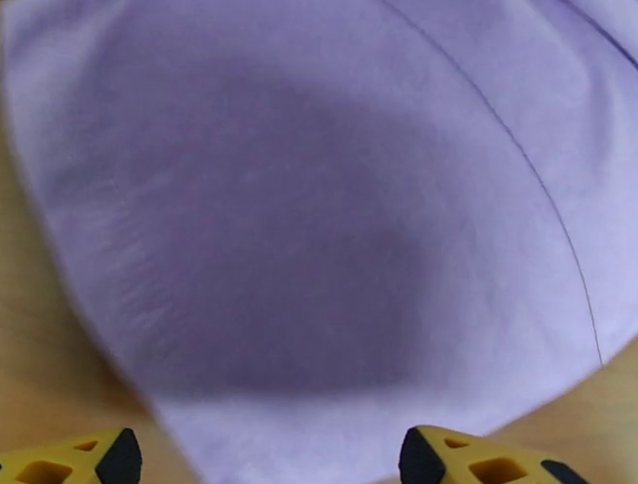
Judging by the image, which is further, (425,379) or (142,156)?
(425,379)

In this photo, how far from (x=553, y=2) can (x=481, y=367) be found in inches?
4.46

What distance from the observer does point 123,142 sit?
3.36 inches

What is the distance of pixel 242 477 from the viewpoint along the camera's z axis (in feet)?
0.375

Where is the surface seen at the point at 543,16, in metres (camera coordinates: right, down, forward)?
(0.067, -0.064, 0.089)

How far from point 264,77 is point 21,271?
0.082 m

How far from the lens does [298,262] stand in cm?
9.8

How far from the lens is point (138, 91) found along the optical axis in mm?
83

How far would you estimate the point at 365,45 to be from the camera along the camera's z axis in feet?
0.286

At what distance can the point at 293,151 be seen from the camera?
91mm

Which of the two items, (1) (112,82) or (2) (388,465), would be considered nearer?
(1) (112,82)

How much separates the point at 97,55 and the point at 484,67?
96 millimetres

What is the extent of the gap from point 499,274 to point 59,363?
12.8 centimetres

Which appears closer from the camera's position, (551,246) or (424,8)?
(424,8)

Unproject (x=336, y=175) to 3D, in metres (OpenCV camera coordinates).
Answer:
(0.004, -0.015, 0.094)

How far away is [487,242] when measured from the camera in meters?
0.103

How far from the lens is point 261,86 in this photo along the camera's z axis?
8.7cm

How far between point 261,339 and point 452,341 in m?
0.053

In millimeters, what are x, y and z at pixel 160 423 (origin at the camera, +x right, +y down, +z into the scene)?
(-46, 54, 106)

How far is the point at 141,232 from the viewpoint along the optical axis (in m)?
0.091

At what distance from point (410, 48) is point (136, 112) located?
6.6 centimetres
